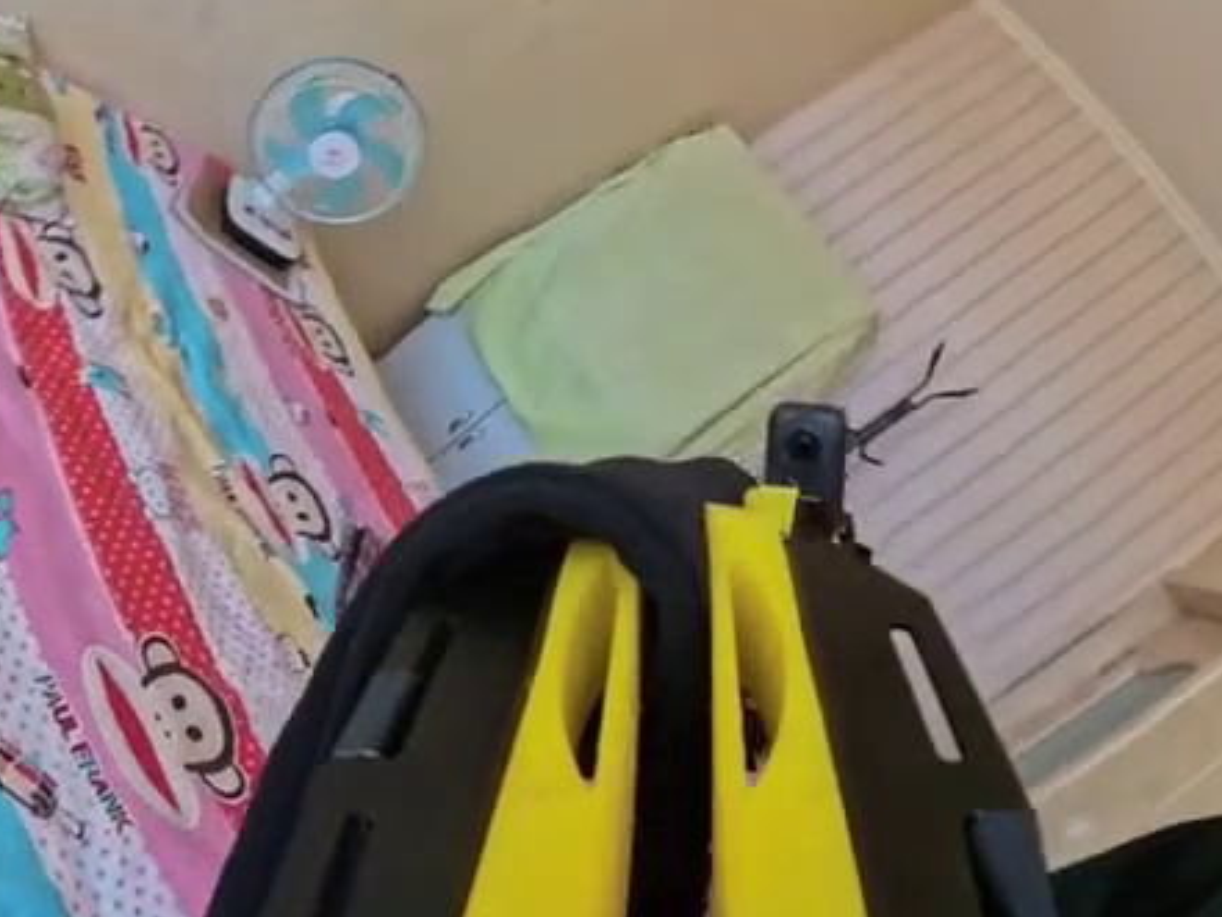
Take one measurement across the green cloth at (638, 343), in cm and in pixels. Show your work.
Physical size ≈ 93.2 cm
Edges: (526, 428), (805, 218)
Size in the image = √((805 − 526)² + (428 − 218)²) = 349 px
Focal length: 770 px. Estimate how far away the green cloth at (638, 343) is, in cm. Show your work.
Distance from the camera = focal length × physical size / size in the image = 770 × 93.2 / 349 = 205.6 cm
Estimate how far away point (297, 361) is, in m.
1.102
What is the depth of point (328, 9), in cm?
108.5
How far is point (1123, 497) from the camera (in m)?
1.951
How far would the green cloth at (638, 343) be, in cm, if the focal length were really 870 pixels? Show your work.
Distance from the camera = focal length × physical size / size in the image = 870 × 93.2 / 349 = 232.3 cm
